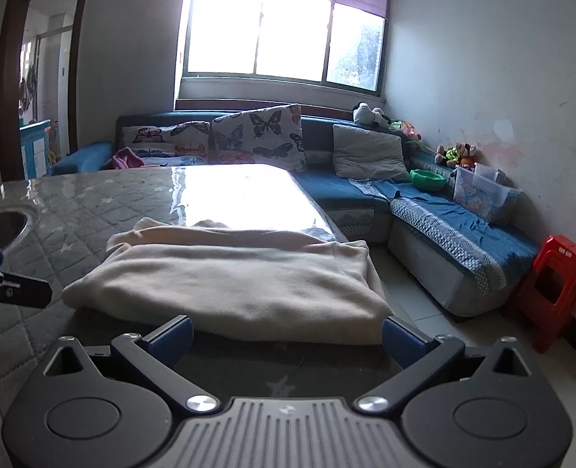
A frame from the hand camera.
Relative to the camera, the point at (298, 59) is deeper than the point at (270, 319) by 2.35 m.
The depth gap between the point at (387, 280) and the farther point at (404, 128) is 0.77 m.
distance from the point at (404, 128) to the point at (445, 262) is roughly 1.48 m
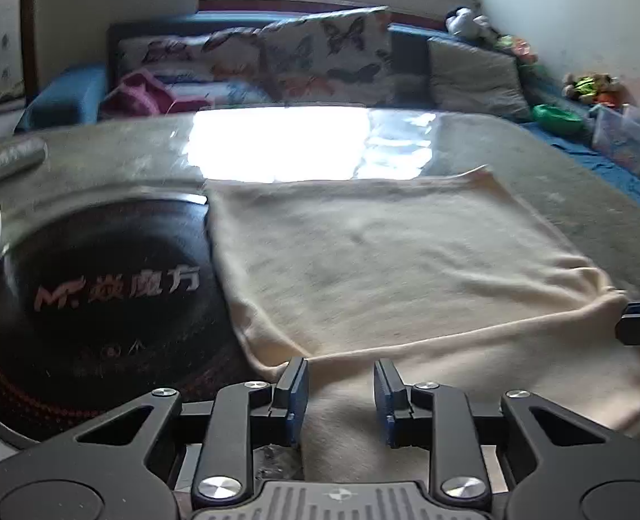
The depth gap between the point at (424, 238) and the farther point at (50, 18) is 1.02 m.
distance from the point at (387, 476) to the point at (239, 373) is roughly 0.09 m
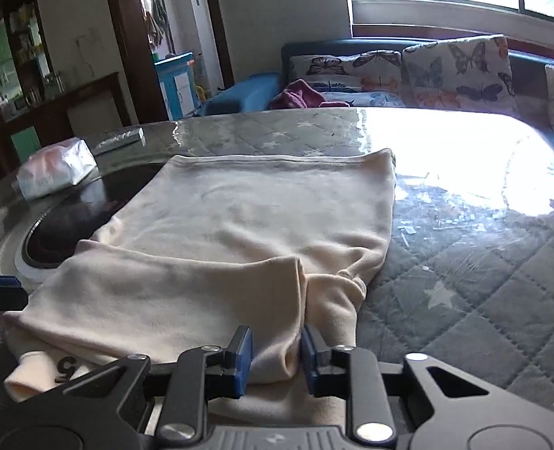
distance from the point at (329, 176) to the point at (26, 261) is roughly 0.36 m
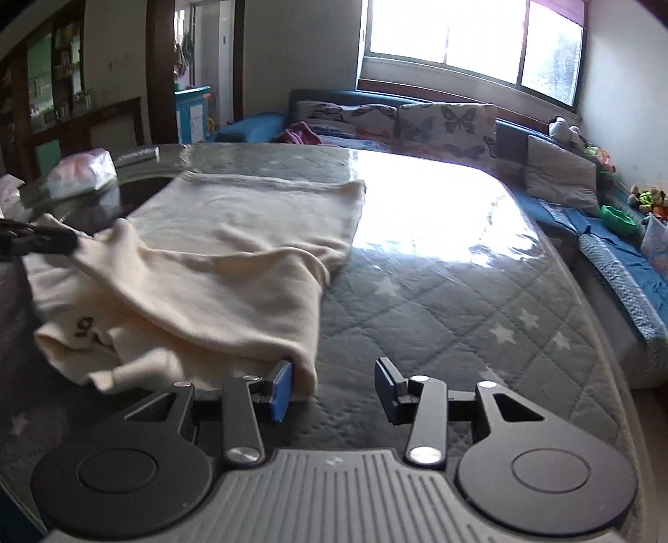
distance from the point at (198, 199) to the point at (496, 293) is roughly 0.36 m
